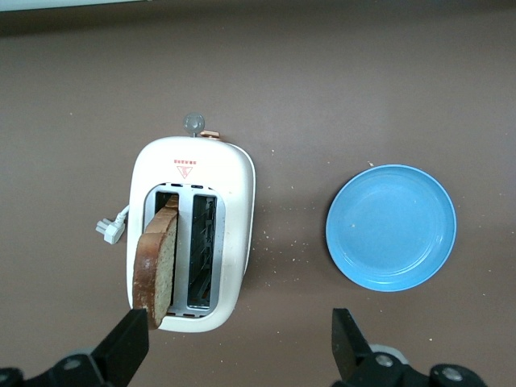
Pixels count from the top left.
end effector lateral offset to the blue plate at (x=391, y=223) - 8.5 inches to the right
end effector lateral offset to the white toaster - 1.8 inches to the left
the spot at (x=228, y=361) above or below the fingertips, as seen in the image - below
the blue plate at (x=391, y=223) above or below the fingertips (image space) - above
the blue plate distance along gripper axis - 12.9 inches
